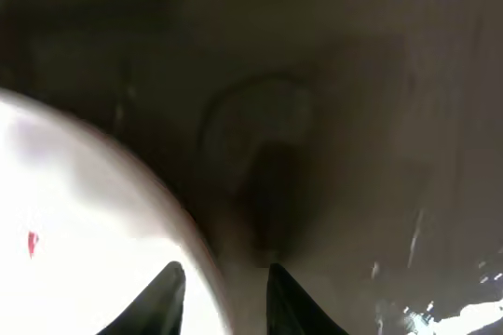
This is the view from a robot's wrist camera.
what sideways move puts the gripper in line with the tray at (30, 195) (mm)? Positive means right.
-71
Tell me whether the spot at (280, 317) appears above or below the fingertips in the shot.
below
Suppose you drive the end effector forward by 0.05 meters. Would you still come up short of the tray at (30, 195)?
nope
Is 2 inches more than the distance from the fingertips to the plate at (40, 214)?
nope
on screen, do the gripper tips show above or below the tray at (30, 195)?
below
